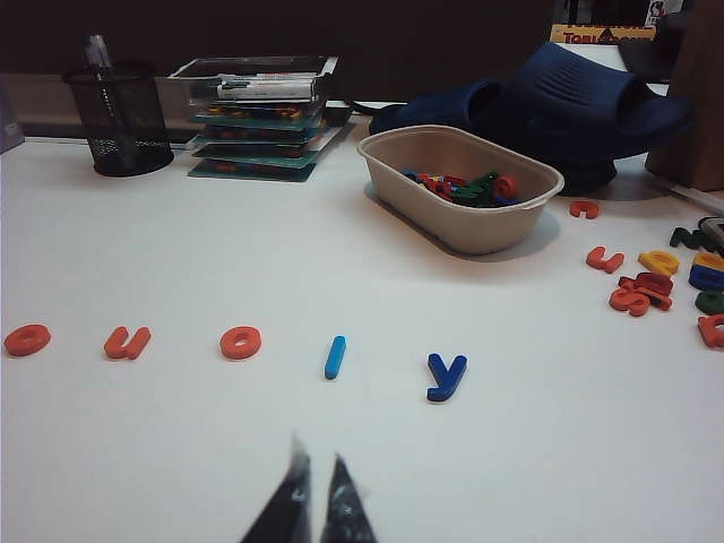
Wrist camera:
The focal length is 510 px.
<question>Give me the depth of the bar near 336,356. Measure in mm. Leave out the unit.</question>
<answer>306</answer>
<question>Give me the depth of the point at 585,35. Measure in mm. Leave out the unit.</question>
<answer>1004</answer>
<question>Give me the depth of the point at 335,327. Measure in mm. Leave out the unit.</question>
<answer>336</answer>
<question>Give me the depth of the point at 468,181. Measure in mm. Leave out the unit.</question>
<answer>497</answer>
<question>Give me the depth of the point at 299,372. Measure in mm. Leave out the unit.</question>
<answer>303</answer>
<question>Give me the depth of the point at 49,246. Measure in mm. Leave out the unit.</question>
<answer>432</answer>
<question>Give me the depth of the point at 528,35. Measure in mm. Leave out the unit.</question>
<answer>616</answer>
<question>Q: distance between the bar near 336,356 and the point at 299,372, in mm? Leave out the unit.</question>
<answer>24</answer>
